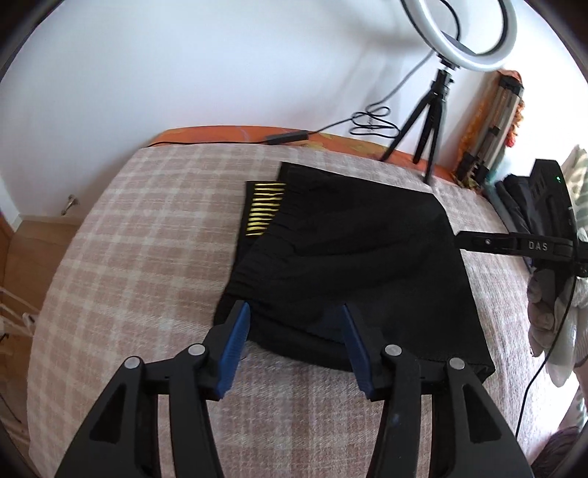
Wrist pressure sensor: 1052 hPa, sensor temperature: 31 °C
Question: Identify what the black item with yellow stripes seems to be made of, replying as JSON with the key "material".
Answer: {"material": "fabric"}

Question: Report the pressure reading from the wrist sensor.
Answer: The wrist sensor's pressure reading is 1052 hPa.

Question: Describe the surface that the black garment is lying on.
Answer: It is lying on a surface covered with a beige and white checked cloth.

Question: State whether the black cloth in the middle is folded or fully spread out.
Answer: The black cloth is folded.

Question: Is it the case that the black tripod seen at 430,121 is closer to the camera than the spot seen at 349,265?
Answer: no

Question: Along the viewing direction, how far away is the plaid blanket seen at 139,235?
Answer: 201 millimeters

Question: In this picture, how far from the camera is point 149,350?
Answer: 138 millimeters

